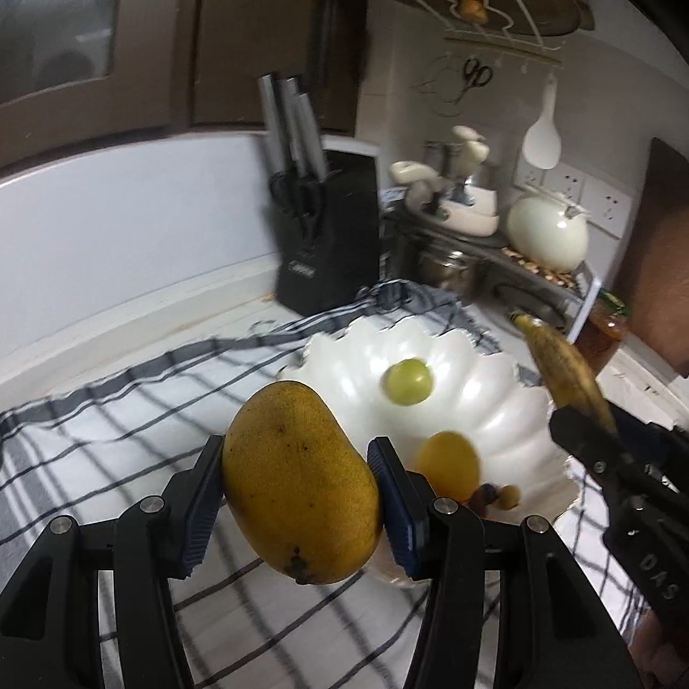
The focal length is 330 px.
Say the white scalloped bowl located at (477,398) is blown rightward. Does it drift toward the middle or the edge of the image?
the edge
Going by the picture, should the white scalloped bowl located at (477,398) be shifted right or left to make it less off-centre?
left
